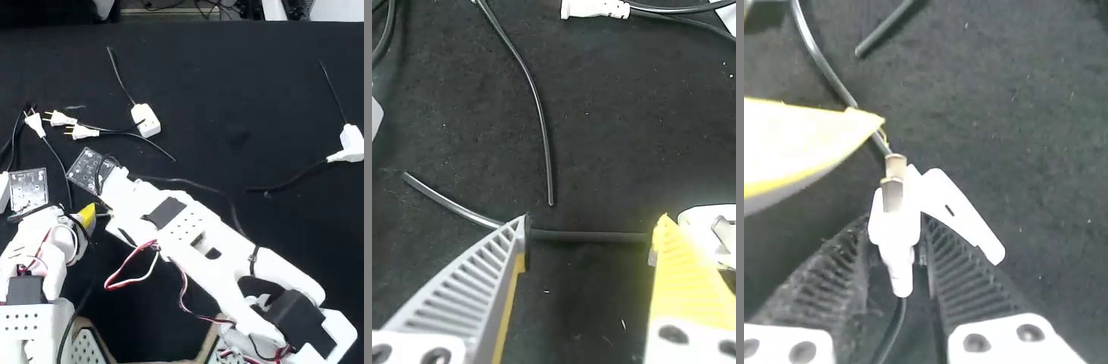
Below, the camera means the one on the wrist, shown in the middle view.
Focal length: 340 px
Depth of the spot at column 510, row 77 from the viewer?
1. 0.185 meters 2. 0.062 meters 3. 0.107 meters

1. 0.185 meters

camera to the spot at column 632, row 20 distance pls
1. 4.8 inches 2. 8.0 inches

2. 8.0 inches

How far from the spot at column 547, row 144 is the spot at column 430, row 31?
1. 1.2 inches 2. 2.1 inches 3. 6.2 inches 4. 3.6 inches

4. 3.6 inches

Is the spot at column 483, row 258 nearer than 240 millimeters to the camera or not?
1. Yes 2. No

1. Yes

